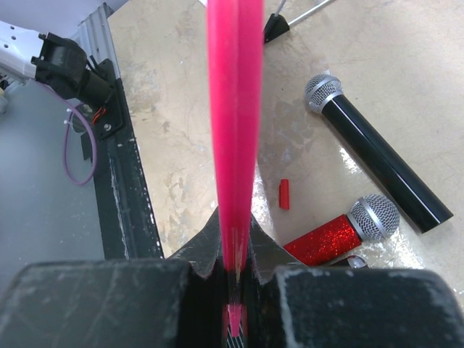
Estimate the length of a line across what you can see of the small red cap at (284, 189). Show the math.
Real size ~ 4.2 cm
Opposite edges: (284, 178), (284, 209)
Size in the image = 209 - 178 = 31 px
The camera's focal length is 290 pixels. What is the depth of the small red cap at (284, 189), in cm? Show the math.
Distance = focal length * real size / size in the image = 290 * 4.2 / 31 = 39.3 cm
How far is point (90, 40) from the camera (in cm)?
69.6
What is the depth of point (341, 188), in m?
0.36
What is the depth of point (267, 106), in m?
0.44
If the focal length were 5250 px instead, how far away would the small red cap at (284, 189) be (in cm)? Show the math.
Distance = focal length * real size / size in the image = 5250 * 4.2 / 31 = 711.3 cm
